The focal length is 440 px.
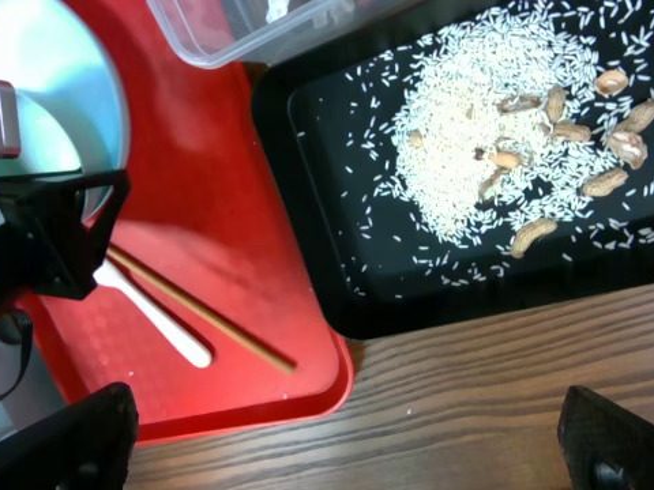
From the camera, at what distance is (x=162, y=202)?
1.183ft

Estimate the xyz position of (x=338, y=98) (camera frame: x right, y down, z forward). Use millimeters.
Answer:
(8, -99, 297)

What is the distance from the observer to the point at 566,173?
26.8cm

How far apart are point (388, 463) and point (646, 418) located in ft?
0.649

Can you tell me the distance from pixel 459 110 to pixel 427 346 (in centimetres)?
17.2

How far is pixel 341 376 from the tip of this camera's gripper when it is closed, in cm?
26.9

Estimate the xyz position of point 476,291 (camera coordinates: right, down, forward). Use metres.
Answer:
(0.104, 0.033, 0.304)

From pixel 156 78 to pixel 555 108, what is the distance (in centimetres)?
27.7

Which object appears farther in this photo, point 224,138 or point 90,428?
point 224,138

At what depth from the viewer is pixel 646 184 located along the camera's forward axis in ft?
0.845

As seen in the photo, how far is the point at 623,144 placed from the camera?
0.827 feet

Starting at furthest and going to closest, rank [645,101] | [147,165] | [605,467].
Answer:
[147,165] → [645,101] → [605,467]

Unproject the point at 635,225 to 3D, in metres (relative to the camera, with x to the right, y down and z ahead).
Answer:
(0.193, -0.012, 0.266)

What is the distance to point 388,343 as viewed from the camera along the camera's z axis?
34.1cm

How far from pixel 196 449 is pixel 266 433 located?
8.2 cm

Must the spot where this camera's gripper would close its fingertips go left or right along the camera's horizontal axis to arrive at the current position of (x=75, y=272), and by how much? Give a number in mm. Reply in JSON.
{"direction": "left", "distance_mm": 151}

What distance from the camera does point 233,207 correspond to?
34.4cm

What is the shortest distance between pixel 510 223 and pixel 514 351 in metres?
0.097

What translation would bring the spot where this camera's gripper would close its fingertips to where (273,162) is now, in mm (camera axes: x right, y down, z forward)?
(-39, -89, 199)

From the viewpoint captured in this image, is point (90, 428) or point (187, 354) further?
point (187, 354)

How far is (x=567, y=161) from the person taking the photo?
0.873ft

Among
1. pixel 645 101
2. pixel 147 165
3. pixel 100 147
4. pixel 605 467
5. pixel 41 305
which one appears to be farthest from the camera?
pixel 41 305

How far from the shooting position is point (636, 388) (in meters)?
0.296

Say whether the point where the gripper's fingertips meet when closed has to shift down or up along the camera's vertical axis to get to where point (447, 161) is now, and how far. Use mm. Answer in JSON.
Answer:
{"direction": "up", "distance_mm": 90}

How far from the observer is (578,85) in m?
0.253

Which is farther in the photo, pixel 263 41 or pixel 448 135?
pixel 448 135

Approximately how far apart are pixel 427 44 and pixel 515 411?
27.0 cm
